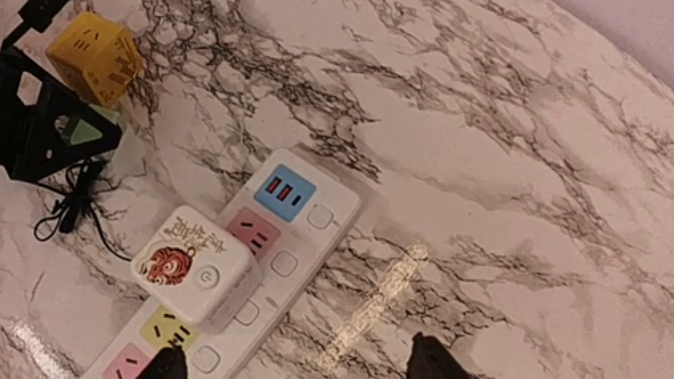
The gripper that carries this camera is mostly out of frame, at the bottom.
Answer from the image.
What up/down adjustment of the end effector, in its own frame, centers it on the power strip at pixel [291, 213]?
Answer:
Down: 0.10 metres.
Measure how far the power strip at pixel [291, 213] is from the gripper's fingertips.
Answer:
Roughly 0.23 metres.
